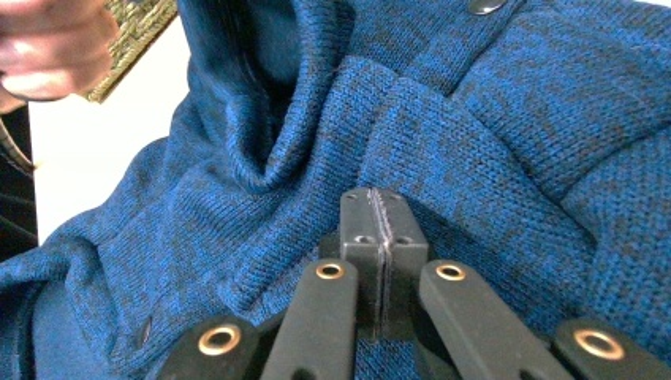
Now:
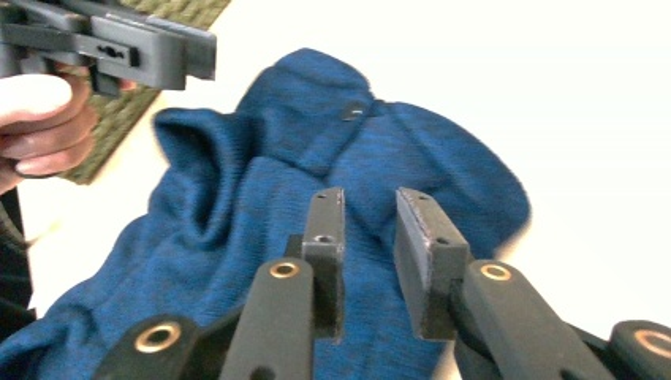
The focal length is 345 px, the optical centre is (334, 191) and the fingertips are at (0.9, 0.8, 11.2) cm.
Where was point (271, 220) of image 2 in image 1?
[369, 156]
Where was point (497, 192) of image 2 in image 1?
out of view
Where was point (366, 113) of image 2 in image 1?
[512, 6]
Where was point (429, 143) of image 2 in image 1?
[646, 45]
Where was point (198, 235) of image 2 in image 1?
[252, 174]
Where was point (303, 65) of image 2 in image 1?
out of view
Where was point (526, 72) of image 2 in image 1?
out of view
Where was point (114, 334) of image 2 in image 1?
[122, 281]
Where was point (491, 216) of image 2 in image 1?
out of view
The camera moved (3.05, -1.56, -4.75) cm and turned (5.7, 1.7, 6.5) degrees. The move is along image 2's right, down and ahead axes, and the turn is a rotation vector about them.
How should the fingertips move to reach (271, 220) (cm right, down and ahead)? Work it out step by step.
In image 1: (369, 156)
Lens distortion: small
With the camera's turn undone = (369, 156) rotated by (-5.7, -1.7, -6.5) degrees = (356, 187)
Disparity in x = 356 − 271 = 85 px
Pixels from centre = 356 − 334 = 22 px
Depth = (focal length × move right − pixels from centre × move ahead) ÷ disparity = (345 × 3.05 − 22 × (-4.75)) ÷ 85 = (1052.25 − (-104.5)) ÷ 85 = 1156.75 ÷ 85 = 13.6 cm
Right of the camera = (x − centre x) × depth ÷ focal length = (271 − 334) × 13.6 ÷ 345 = -2.5 cm
Down from the camera = (y − centre y) × depth ÷ focal length = (220 − 191) × 13.6 ÷ 345 = 1.1 cm
From the fingertips = (right, down, depth) − fingertips = (-2.5, 1.1, 13.6) − (0.9, 0.8, 11.2) = (-3.4, 0.3, 2.4) cm
If I closed now, would that point be between the fingertips? no
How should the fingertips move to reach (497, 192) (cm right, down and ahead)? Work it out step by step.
In image 1: out of view, so can't triangulate
Depth ≈ 12.0 cm
Right of the camera = (x − centre x) × depth ÷ focal length = (497 − 334) × 12.0 ÷ 345 = 5.7 cm
Down from the camera = (y − centre y) × depth ÷ focal length = (192 − 191) × 12.0 ÷ 345 = 0.0 cm
From the fingertips = (right, down, depth) − fingertips = (5.7, 0.0, 12.0) − (0.9, 0.8, 11.2) = (4.8, -0.8, 0.8) cm
If I closed now, would that point be between the fingertips? maybe
